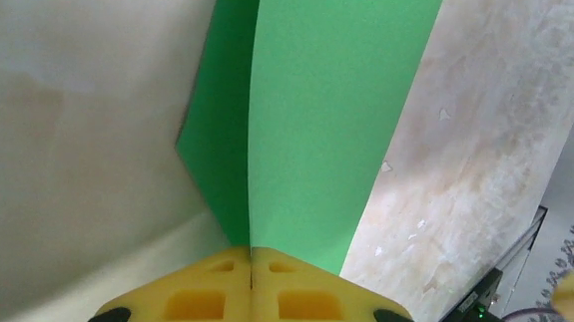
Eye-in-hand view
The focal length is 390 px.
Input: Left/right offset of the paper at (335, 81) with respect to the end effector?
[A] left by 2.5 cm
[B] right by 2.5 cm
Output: B
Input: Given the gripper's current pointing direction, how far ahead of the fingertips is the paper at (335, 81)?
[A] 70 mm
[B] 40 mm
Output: B
